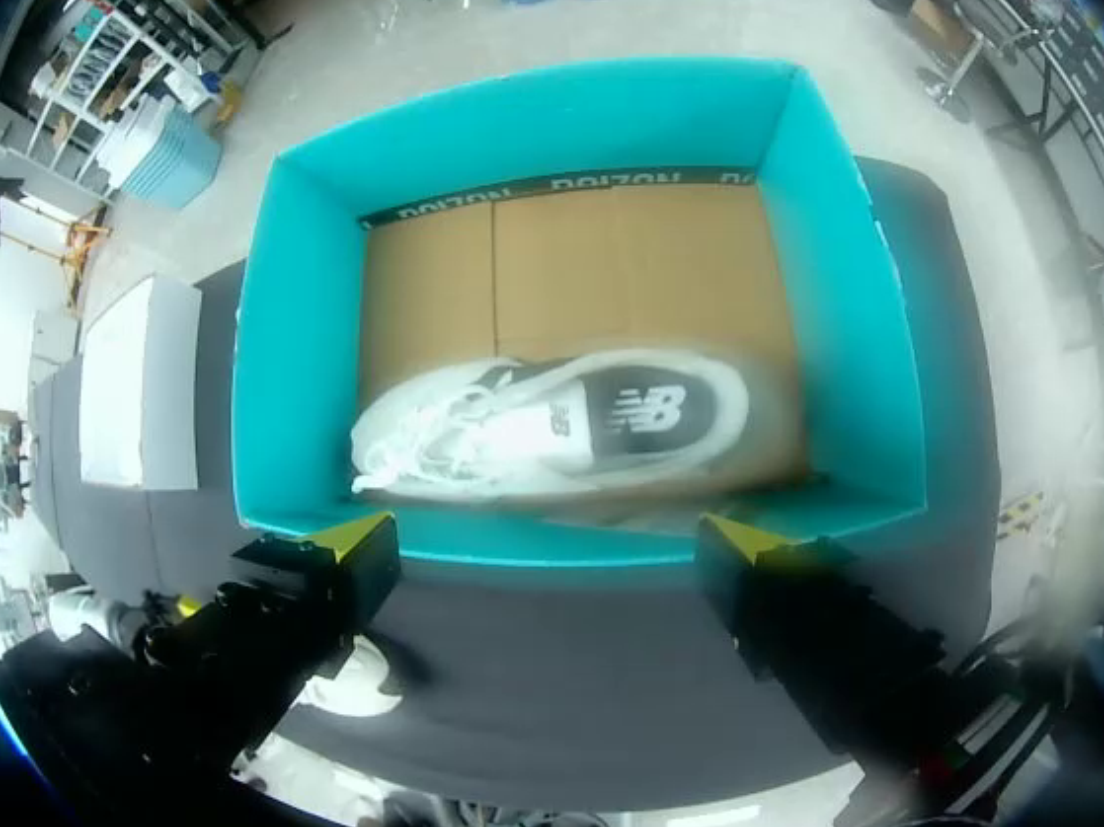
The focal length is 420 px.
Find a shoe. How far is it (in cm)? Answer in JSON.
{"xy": [488, 429], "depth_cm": 24.5}
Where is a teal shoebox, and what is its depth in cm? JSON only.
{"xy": [632, 117], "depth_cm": 26.1}
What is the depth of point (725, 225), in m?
0.328
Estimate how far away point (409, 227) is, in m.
0.379
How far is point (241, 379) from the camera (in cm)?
22.3
